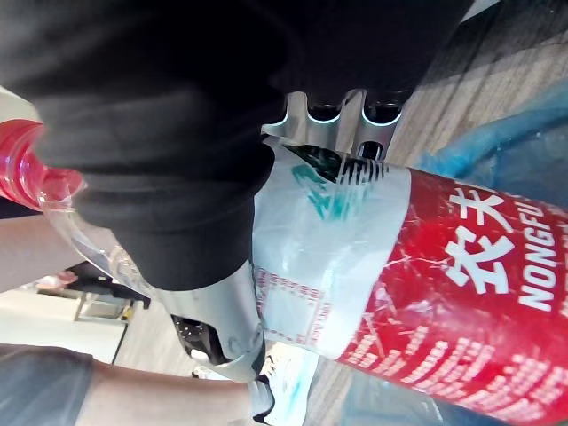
The distance separating the surface at (435, 351) and the surface at (160, 175) is roughly 0.09 metres.
From the camera's viewpoint, the closer of the surface at (544, 72) and the surface at (160, 175) is the surface at (160, 175).
The estimated depth of the surface at (469, 335) from the camera is 0.08 metres.
In the real scene, the surface at (469, 335) and the surface at (410, 114) are separated by 0.59 metres, point to point.
